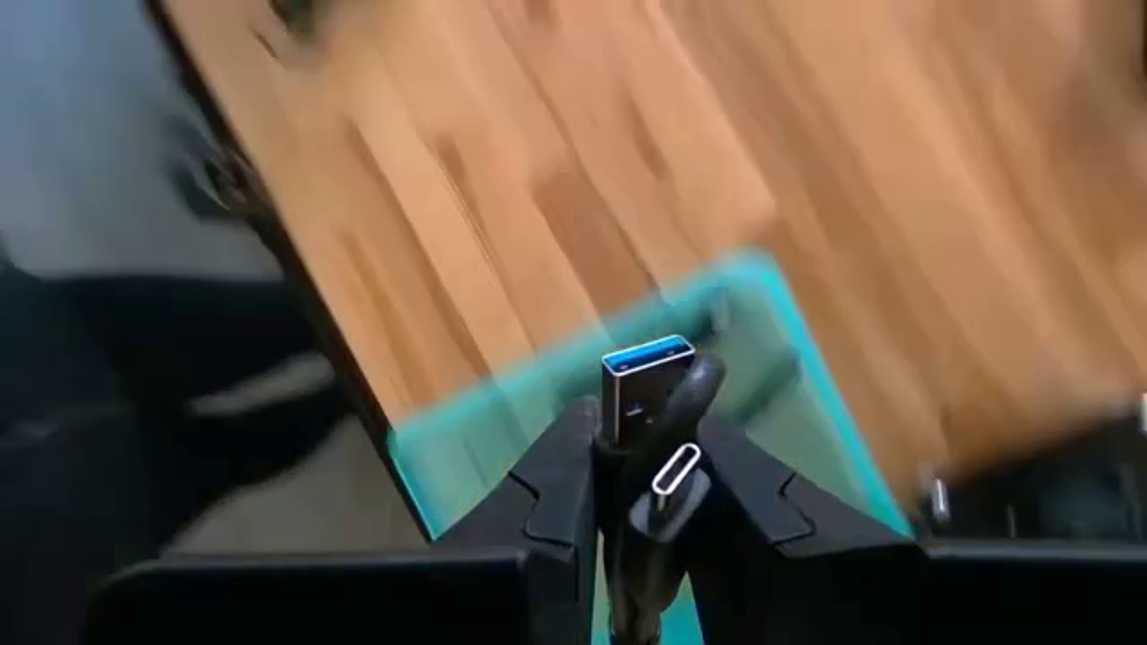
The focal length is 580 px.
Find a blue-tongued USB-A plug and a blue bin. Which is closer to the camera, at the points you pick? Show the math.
Blue-tongued USB-A plug: at (642, 369), depth ≈ 8.4 cm
Blue bin: at (459, 445), depth ≈ 41.6 cm
Comparison: 8.4 < 41.6
Answer: blue-tongued USB-A plug
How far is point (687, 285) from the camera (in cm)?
37.8
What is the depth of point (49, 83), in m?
1.352
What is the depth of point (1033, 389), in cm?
33.3
